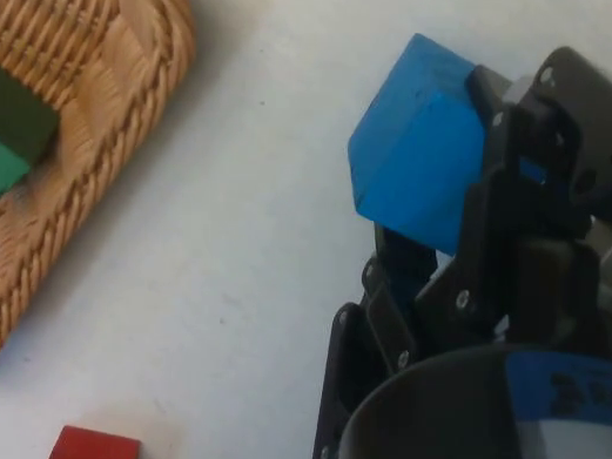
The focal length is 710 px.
At what distance from the camera does the spot at (x=355, y=46) appear?
a) 63.8 cm
b) 32.3 cm
b
For my depth test, please say which of the spot at (x=103, y=336) and the spot at (x=263, y=113) is the farther object.
a) the spot at (x=103, y=336)
b) the spot at (x=263, y=113)
a
what depth is the spot at (x=284, y=419) at
a) 175.0 cm
b) 88.7 cm
c) 44.9 cm
c
Could you estimate how far the spot at (x=187, y=298) is from the camera?
a) 5.7 cm
b) 40.4 cm
c) 21.0 cm
d) 10.9 cm
b
At what distance from the camera does the spot at (x=341, y=271) appear?
a) 25.1 cm
b) 38.8 cm
c) 16.3 cm
b
